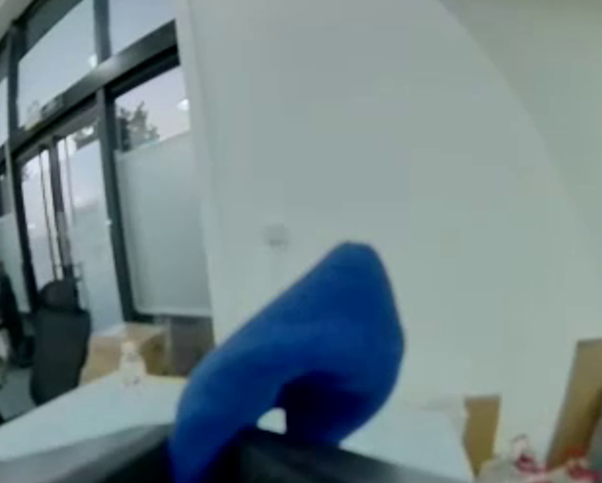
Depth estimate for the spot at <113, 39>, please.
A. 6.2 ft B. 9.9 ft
A.
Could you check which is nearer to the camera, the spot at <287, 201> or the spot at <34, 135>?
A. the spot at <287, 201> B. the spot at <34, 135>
A.
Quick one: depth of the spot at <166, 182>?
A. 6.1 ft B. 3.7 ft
A.
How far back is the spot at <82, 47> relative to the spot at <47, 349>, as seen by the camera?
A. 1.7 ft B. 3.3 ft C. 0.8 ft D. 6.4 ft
B.
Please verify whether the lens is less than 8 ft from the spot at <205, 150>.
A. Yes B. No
A.
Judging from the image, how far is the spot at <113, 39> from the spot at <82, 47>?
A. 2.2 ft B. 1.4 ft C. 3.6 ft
B.
